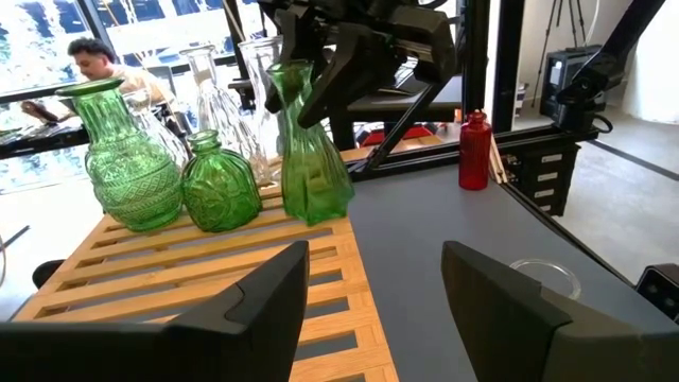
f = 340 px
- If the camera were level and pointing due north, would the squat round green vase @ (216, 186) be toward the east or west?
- west
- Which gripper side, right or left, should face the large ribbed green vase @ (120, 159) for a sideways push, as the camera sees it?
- left
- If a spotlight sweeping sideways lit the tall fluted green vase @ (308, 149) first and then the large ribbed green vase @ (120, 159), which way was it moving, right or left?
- left
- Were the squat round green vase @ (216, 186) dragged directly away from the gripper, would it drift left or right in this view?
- left
